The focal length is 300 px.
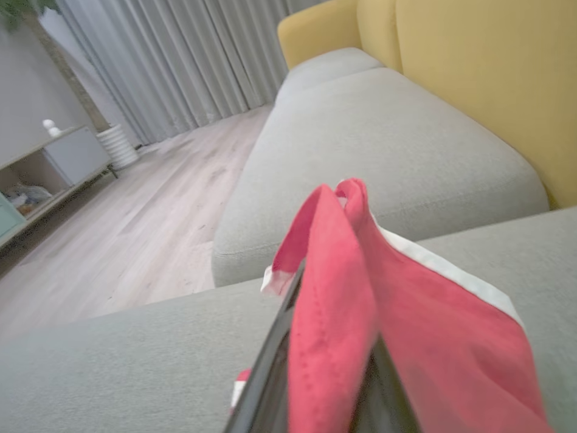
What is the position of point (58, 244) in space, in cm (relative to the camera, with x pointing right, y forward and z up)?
(-139.0, 193.7, -17.5)

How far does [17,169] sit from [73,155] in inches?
14.78

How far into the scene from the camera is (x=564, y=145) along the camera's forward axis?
0.383 meters

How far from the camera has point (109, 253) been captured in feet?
5.094

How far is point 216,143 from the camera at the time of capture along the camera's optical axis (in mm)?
2716

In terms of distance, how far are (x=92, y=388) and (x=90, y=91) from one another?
3769 millimetres

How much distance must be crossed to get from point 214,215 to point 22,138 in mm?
2079

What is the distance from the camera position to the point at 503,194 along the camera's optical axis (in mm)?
406

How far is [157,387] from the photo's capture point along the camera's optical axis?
0.263 metres

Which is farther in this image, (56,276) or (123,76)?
(123,76)

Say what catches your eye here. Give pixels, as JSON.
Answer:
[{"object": "red cloth", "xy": [430, 325]}]

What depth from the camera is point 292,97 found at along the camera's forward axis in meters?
1.291

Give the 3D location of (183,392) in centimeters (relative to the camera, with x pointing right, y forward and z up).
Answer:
(-8.7, 24.6, -14.6)

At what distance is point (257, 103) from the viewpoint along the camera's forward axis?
3.511 m

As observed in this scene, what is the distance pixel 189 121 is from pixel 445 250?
3.791 metres

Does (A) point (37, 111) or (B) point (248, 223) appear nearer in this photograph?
(B) point (248, 223)

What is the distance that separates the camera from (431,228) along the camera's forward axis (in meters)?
0.424

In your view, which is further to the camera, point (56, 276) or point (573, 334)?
point (56, 276)
